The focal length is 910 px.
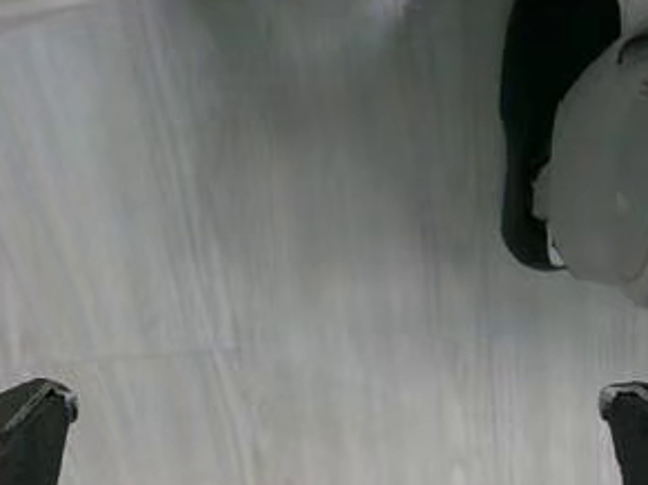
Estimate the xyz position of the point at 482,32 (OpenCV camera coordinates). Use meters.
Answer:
(0.096, -0.129, 0.574)

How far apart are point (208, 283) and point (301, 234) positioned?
0.08m

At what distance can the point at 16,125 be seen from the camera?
61.0cm

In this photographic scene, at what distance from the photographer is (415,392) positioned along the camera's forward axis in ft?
2.16

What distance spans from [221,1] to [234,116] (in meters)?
0.07

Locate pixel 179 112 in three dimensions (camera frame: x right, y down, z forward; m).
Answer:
(-0.096, -0.085, 0.600)

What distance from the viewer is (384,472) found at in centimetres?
68.2

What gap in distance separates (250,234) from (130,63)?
138 millimetres

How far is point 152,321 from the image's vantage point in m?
0.65

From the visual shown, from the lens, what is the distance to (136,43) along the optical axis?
0.59m

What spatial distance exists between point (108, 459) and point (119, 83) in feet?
0.96

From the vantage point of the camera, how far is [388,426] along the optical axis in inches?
26.35

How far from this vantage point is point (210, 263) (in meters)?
0.64

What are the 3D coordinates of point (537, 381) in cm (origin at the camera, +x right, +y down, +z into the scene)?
(15.0, 9.9, 64.8)

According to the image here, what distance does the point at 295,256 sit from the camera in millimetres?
630

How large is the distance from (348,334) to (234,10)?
23.4 cm

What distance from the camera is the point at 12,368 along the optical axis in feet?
2.20

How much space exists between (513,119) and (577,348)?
171 millimetres
